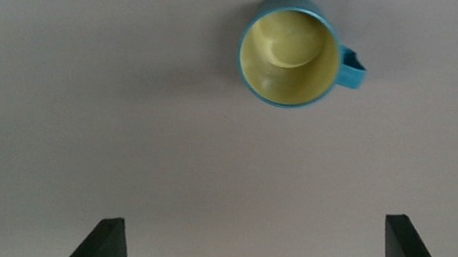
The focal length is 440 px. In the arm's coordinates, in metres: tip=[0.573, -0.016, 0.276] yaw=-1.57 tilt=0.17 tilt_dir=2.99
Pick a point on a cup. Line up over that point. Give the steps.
Cup: at (294, 58)
Spot straight below the gripper: (278, 44)
Error right in the picture ≈ 0.016 m
Error up in the picture ≈ -0.015 m
Picture right, in the arm's axes = (cos(yaw), sin(yaw)) = (cos(-1.57), sin(-1.57)) = (0.001, -1.000)
Picture up, in the arm's axes = (-sin(yaw), cos(yaw)) = (1.000, 0.001)
Move = error right × picture right + error up × picture up = 0.016 × (0.001, -1.000) + (-0.015) × (1.000, 0.001) = (-0.015, -0.016) m
New position = tip + move = (0.573, -0.016) + (-0.015, -0.016) = (0.558, -0.032) m
Distance to move = √((-0.015)² + (-0.016)²) = 0.022 m
Already lined up (within 0.02 m)? 0.022 ≥ 0.02, so no
